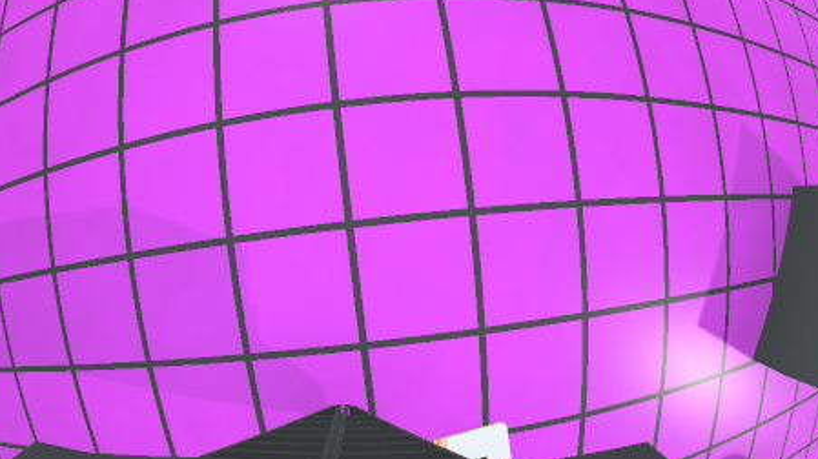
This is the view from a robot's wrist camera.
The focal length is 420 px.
The alignment correction needed for the spot at pixel x=731, y=412 in the gripper frame is 204 millimeters right and 23 millimeters down.
The arm brings its fingertips to the spot at pixel x=101, y=110 by translating the gripper 102 millimeters left, 121 millimeters up and 11 millimeters forward.
The straight-line distance between the gripper tips and the spot at pixel x=112, y=101 is 157 millimeters.
